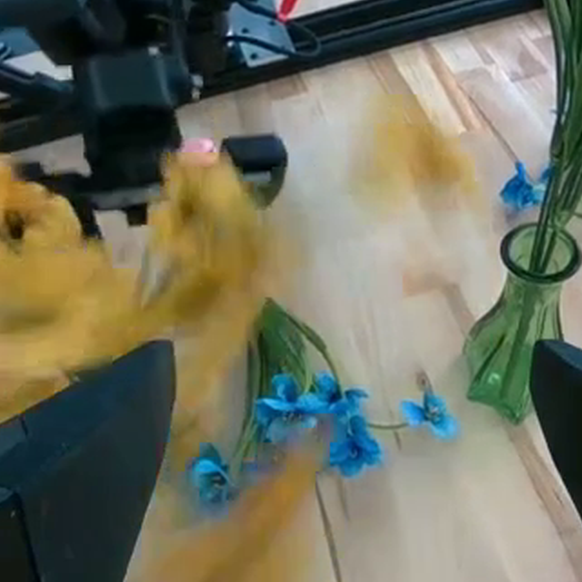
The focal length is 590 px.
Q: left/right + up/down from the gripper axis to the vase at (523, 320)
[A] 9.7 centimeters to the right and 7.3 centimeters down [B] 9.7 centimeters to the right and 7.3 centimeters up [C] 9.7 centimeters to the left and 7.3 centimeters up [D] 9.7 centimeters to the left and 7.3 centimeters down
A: A
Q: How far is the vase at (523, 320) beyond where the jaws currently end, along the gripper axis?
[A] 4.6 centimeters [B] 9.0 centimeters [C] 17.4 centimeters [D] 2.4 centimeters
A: C
